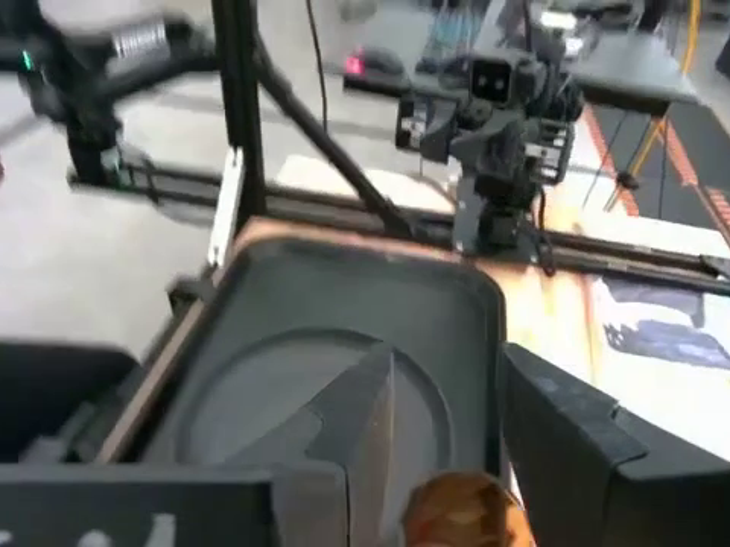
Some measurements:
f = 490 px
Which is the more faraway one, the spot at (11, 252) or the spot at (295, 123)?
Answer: the spot at (11, 252)
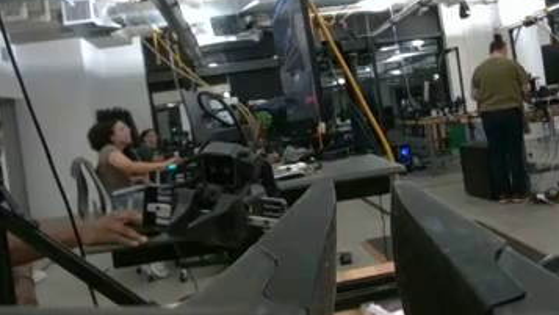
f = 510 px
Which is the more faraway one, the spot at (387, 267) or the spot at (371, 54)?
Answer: the spot at (371, 54)
